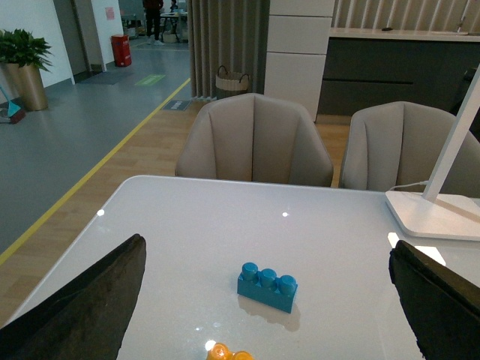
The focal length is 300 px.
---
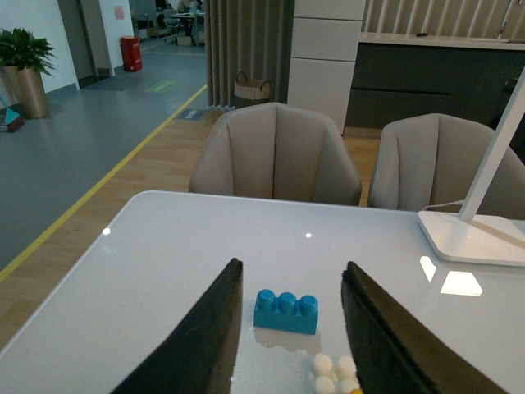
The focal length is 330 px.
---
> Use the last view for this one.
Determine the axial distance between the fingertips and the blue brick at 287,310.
The remaining forward travel before the fingers are even with the blue brick at 287,310 is 9.9 inches.
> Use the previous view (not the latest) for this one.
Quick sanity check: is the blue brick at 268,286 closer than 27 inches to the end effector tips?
yes
